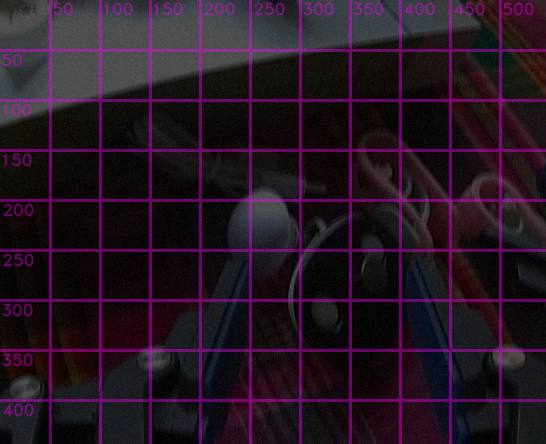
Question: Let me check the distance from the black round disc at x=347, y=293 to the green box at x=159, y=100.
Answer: Roughly 7.7cm

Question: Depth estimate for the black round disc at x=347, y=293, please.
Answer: Roughly 12.1cm

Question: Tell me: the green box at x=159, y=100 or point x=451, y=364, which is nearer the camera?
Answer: Point x=451, y=364

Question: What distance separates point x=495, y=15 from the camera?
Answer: Roughly 23.5cm

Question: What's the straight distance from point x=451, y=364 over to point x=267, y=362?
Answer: Roughly 6.3cm

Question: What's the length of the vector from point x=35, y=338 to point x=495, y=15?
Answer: Roughly 29.2cm

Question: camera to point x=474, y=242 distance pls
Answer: Roughly 14.4cm

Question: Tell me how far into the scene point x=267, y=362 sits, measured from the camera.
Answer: Roughly 12.8cm

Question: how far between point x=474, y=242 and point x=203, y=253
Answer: Roughly 9.1cm

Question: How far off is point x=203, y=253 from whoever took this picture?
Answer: Roughly 14.1cm

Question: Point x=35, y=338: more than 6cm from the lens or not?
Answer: Yes

